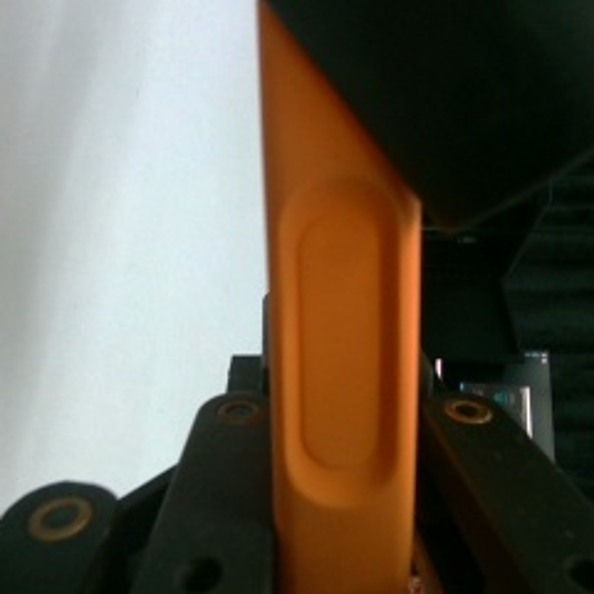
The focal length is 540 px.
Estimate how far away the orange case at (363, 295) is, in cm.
4.8
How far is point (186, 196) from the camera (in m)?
0.302
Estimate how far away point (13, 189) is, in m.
0.168
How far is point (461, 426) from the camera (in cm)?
6.9
